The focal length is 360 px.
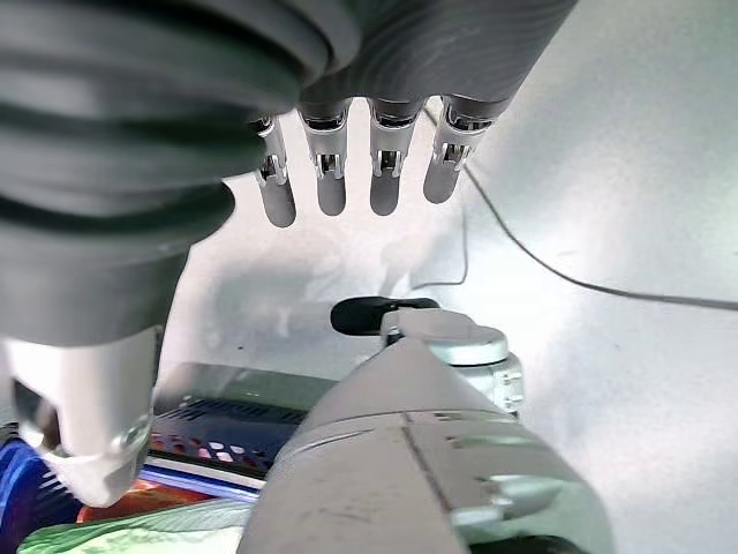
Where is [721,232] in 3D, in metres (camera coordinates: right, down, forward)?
(0.590, -0.094, 0.573)

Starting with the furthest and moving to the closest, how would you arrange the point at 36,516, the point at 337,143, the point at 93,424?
the point at 36,516, the point at 337,143, the point at 93,424

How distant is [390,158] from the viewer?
184 millimetres

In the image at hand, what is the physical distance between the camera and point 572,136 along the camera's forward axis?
597 mm

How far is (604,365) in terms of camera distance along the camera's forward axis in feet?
1.987

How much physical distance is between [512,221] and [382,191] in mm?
477

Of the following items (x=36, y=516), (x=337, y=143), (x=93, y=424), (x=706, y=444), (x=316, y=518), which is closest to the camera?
(x=93, y=424)

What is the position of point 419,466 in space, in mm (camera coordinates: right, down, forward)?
(17, 45, 93)

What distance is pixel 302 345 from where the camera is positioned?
67.0 centimetres

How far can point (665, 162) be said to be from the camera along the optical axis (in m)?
0.583

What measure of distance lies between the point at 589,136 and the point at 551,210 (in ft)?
0.432

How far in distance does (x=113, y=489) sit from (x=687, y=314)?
2.588 ft

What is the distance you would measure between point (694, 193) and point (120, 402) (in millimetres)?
800

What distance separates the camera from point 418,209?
25.29 inches

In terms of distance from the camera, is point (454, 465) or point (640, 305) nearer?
point (454, 465)

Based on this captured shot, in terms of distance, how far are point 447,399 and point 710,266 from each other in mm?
727

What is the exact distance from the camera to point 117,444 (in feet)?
0.261

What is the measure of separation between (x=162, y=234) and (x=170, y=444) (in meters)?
0.426

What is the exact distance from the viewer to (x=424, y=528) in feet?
0.314

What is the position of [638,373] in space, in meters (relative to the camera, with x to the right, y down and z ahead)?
(0.475, 0.135, 0.601)

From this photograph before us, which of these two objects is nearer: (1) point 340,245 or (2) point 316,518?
(2) point 316,518

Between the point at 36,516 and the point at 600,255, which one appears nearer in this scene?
the point at 36,516

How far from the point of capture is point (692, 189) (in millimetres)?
577
